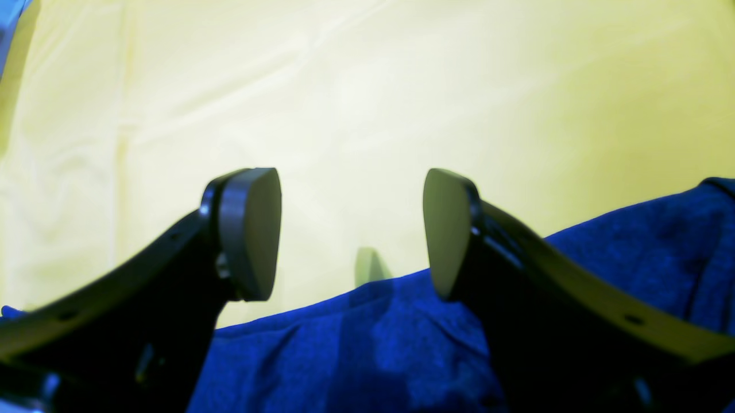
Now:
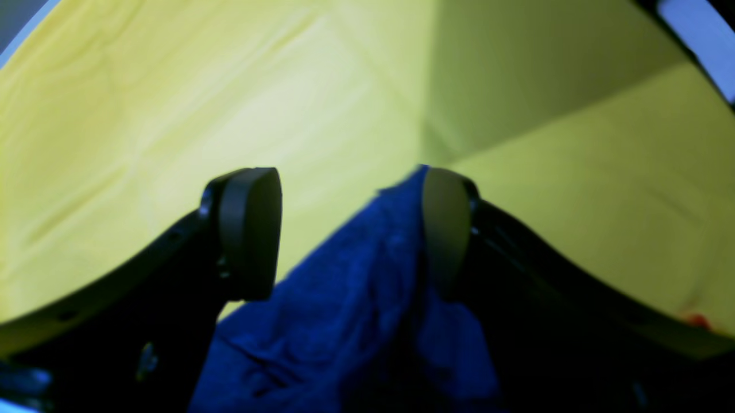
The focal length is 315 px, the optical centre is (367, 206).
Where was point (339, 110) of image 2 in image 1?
[644, 38]
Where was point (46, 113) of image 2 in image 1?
out of view
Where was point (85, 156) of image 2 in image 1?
[247, 26]
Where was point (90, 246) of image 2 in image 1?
[240, 136]
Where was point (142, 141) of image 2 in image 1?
[322, 22]
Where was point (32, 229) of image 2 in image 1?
[174, 97]
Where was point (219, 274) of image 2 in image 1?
on the gripper
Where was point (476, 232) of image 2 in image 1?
on the gripper
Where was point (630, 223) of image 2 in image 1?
out of view
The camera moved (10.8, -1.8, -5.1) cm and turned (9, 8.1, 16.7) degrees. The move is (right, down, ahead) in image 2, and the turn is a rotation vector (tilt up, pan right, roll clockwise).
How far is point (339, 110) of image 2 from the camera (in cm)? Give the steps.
Same point in image 1: (644, 38)
Lens distortion: small
Corrected for the turn = (644, 38) rotated by (-9, -8.1, -16.7) degrees = (515, 55)
Disparity in x = 515 - 339 = 176 px
Pixels from centre = 515 - 367 = 148 px
Depth = (focal length * move right - pixels from centre * move ahead) / disparity = (315 * 10.8 - 148 * (-5.1)) / 176 = (3402 - (-754.8)) / 176 = 4156.8 / 176 = 23.6 cm
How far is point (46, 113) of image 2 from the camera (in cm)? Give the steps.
Same point in image 1: out of view, so can't triangulate
Depth: about 33.9 cm
